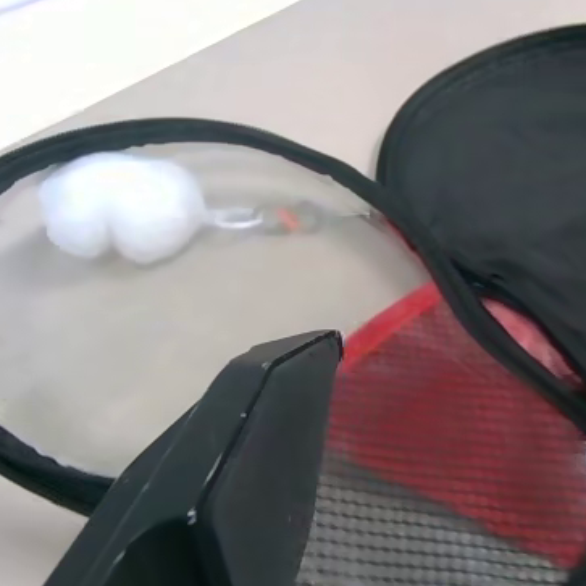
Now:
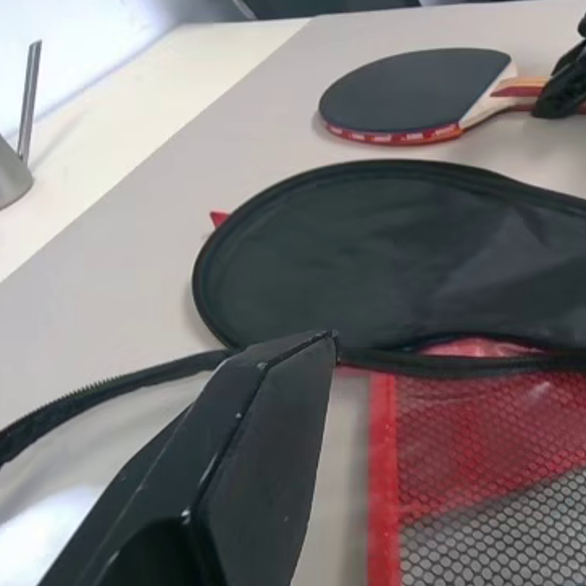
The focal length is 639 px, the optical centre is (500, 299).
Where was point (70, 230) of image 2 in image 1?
out of view
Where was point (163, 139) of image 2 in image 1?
out of view
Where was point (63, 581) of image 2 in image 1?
on the gripper
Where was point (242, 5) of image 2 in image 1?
out of view
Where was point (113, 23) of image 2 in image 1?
out of view
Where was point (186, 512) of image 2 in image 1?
on the gripper
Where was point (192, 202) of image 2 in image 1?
out of view
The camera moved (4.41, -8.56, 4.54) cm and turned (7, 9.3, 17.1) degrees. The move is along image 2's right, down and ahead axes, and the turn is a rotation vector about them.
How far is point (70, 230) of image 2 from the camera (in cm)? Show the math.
Same point in image 1: out of view, so can't triangulate
Depth by eye ≈ 47.1 cm
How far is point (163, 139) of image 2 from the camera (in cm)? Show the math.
Same point in image 1: out of view, so can't triangulate
Depth by eye ≈ 57.2 cm
